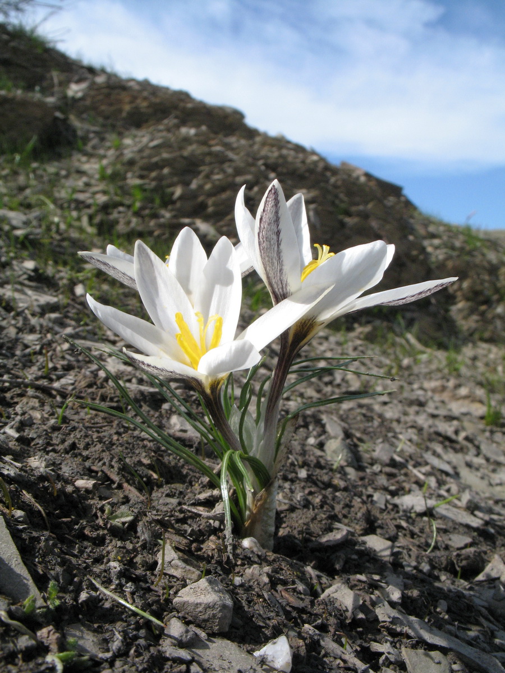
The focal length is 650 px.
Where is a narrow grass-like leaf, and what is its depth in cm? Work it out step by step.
Position in the image: (127, 603)
Edge pixels: (87, 578), (164, 627)
Size in the image = sqrt((164 - 87)^2 + (627 - 578)^2) = 91 px
Actual size ≈ 2.2 cm
Depth = focal length * actual size / size in the image = 650 * 2.2 / 91 = 15.7 cm
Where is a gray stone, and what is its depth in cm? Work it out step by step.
Position in the image: (206, 604)
Edge pixels: (182, 589), (231, 621)
Size in the image = sqrt((231 - 182)^2 + (621 - 589)^2) = 59 px
Actual size ≈ 1.5 cm
Depth = focal length * actual size / size in the image = 650 * 1.5 / 59 = 16.5 cm
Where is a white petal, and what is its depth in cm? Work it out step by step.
Position in the image: (277, 245)
Edge pixels: (272, 182), (283, 298)
Size in the image = sqrt((283 - 272)^2 + (298 - 182)^2) = 117 px
Actual size ≈ 2.9 cm
Depth = focal length * actual size / size in the image = 650 * 2.9 / 117 = 16.1 cm
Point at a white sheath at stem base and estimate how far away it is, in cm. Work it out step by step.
Position in the image: (263, 517)
Edge pixels: (259, 543), (273, 479)
Size in the image = sqrt((273 - 259)^2 + (543 - 479)^2) = 66 px
Actual size ≈ 2.0 cm
Depth = focal length * actual size / size in the image = 650 * 2.0 / 66 = 19.7 cm
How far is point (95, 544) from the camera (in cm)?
17.7
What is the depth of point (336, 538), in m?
0.22
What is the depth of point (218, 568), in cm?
18.4
